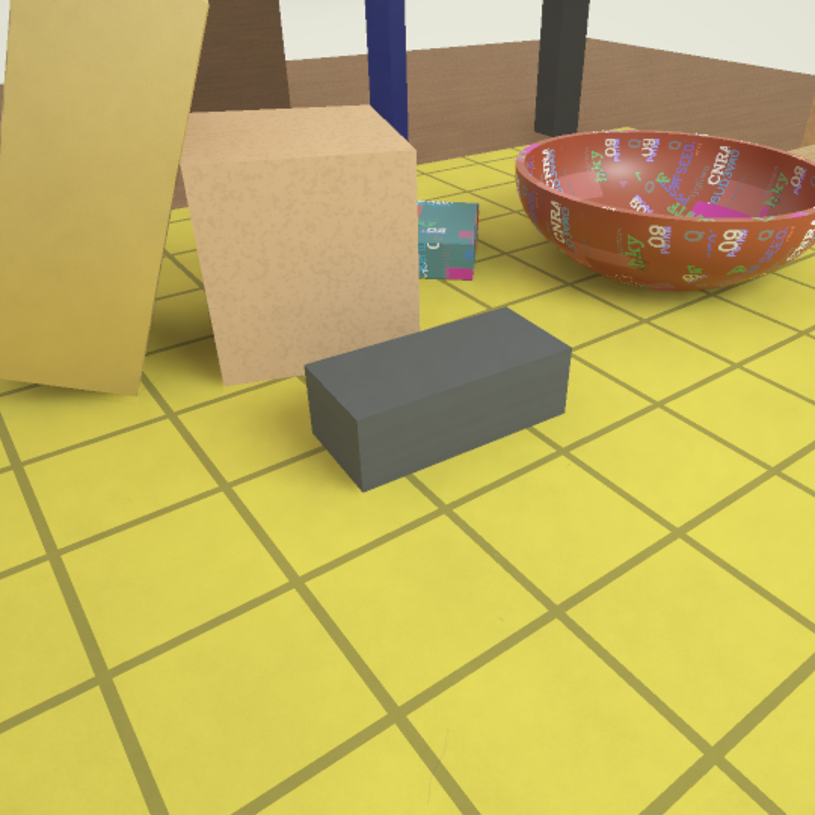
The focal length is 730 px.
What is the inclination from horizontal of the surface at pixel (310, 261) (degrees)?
90

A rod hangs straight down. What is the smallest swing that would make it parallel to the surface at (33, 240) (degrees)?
0

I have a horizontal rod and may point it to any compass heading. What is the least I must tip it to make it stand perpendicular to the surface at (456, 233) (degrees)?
90

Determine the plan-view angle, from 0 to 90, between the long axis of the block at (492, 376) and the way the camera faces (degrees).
61

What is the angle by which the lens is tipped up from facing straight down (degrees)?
56

